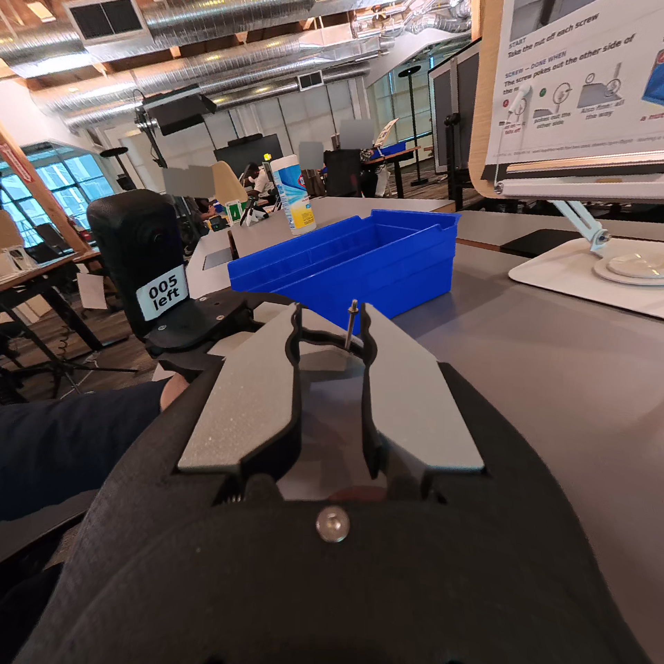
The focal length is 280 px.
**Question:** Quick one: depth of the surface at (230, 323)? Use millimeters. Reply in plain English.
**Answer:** The camera sees the surface at (230, 323) at a depth of 202 mm.

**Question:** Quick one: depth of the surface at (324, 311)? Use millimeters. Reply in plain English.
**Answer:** The camera sees the surface at (324, 311) at a depth of 323 mm.

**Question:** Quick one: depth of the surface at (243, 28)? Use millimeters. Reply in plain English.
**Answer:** The camera sees the surface at (243, 28) at a depth of 3513 mm.

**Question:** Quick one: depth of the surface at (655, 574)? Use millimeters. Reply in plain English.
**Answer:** The camera sees the surface at (655, 574) at a depth of 130 mm.

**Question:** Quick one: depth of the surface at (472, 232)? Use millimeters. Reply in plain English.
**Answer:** The camera sees the surface at (472, 232) at a depth of 577 mm.

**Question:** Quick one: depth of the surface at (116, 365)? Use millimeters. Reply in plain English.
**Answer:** The camera sees the surface at (116, 365) at a depth of 2277 mm.

